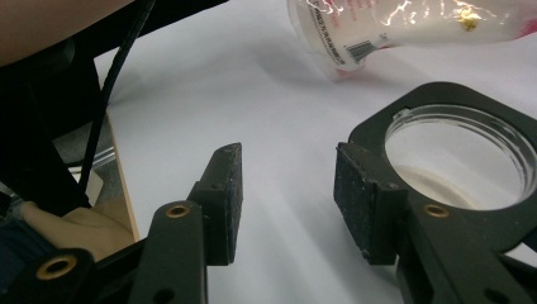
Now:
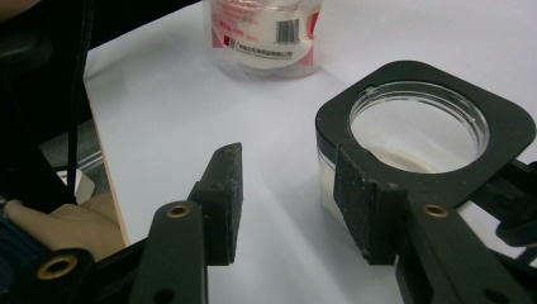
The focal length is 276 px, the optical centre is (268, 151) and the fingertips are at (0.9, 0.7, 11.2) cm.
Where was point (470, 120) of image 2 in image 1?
[514, 149]
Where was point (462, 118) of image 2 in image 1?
[505, 145]
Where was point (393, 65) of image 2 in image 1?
[430, 86]
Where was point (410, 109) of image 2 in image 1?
[447, 133]
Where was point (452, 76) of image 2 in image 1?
[496, 102]
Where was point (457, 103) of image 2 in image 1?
[500, 130]
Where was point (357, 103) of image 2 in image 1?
[391, 125]
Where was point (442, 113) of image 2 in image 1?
[481, 139]
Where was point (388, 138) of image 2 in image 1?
[416, 159]
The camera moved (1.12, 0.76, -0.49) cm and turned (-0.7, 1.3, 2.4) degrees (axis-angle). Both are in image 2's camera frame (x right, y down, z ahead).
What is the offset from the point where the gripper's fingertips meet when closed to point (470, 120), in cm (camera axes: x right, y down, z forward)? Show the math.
Same point in image 1: (514, 149)
Lens distortion: small
Corrected for the turn = (514, 149) rotated by (0.7, -1.3, -2.4) degrees = (503, 136)
Shift in x = 503 - 470 = 33 px
Pixels from centre = 503 - 268 = 235 px
Depth = (focal length * move right - pixels from centre * move ahead) / shift = (276 * 1.12 - 235 * (-0.49)) / 33 = (309.12 - (-115.15)) / 33 = 424.27 / 33 = 12.9 cm
Right of the camera = (x - centre x) * depth / focal length = (470 - 268) * 12.9 / 276 = 9.4 cm
Down from the camera = (y - centre y) * depth / focal length = (120 - 151) * 12.9 / 276 = -1.4 cm
Offset = (right, down, depth) - fingertips = (9.4, -1.4, 12.9) - (0.9, 0.7, 11.2) = (8.5, -2.1, 1.7) cm
Is that point where the fingertips would close? no
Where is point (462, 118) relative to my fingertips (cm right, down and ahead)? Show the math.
Same point in image 1: (505, 145)
Lens distortion: small
Corrected for the turn = (505, 145) rotated by (0.7, -1.3, -2.4) degrees = (494, 132)
Shift in x = 494 - 462 = 32 px
Pixels from centre = 494 - 268 = 226 px
Depth = (focal length * move right - pixels from centre * move ahead) / shift = (276 * 1.12 - 226 * (-0.49)) / 32 = (309.12 - (-110.74)) / 32 = 419.86 / 32 = 13.1 cm
Right of the camera = (x - centre x) * depth / focal length = (462 - 268) * 13.1 / 276 = 9.2 cm
Down from the camera = (y - centre y) * depth / focal length = (118 - 151) * 13.1 / 276 = -1.6 cm
Offset = (right, down, depth) - fingertips = (9.2, -1.6, 13.1) - (0.9, 0.7, 11.2) = (8.3, -2.3, 1.9) cm
Is that point where the fingertips would close? no
